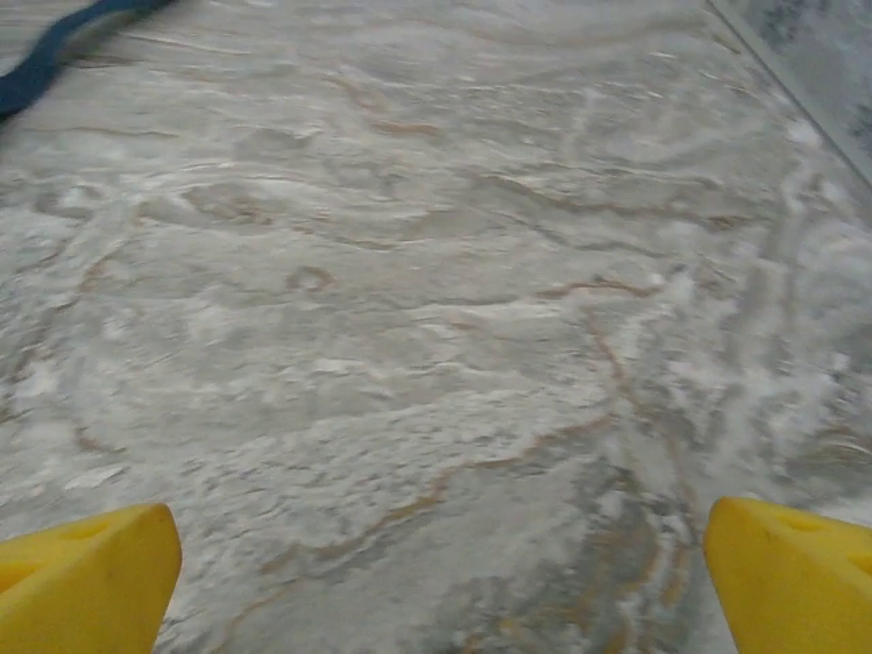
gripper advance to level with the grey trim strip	182 mm
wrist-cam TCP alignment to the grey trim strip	Right by 179 mm, up by 45 mm
